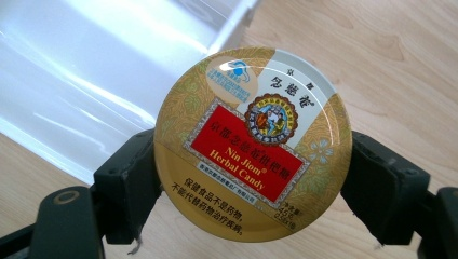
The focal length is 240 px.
Q1. How wide is the round candy tin, for grasping purposes? Measure in metres.
A1. 0.066

Q2. camera to the round candy tin distance pls
Measure in metres.
A2. 0.077

